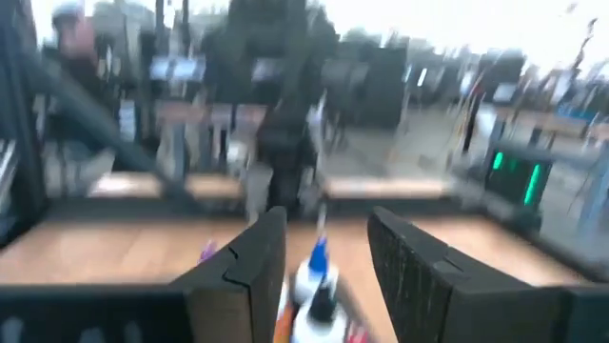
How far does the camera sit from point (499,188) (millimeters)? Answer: 3393
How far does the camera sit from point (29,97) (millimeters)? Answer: 386
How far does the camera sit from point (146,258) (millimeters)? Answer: 366
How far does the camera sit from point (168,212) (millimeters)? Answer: 458
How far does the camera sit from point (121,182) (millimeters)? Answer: 553
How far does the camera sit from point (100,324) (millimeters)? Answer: 34
